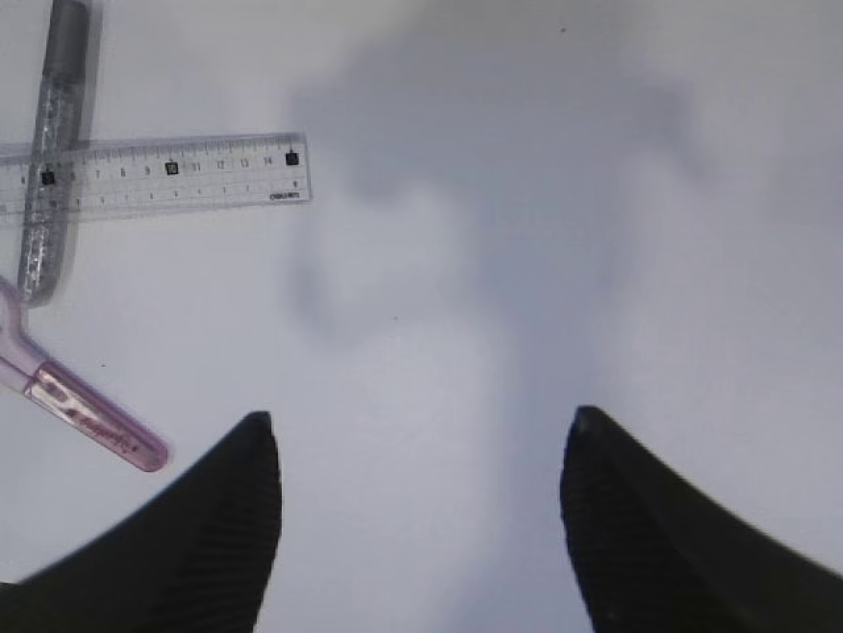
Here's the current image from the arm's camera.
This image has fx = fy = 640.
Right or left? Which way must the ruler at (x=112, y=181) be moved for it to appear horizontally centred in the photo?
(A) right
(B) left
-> A
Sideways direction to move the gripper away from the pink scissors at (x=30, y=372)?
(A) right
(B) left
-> A
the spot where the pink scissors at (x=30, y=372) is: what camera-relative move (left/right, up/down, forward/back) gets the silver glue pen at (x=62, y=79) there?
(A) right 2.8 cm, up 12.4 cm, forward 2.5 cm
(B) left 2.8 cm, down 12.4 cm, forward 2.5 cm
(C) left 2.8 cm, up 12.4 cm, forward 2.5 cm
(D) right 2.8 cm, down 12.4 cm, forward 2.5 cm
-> B
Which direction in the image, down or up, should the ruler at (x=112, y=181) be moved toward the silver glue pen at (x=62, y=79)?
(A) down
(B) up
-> B
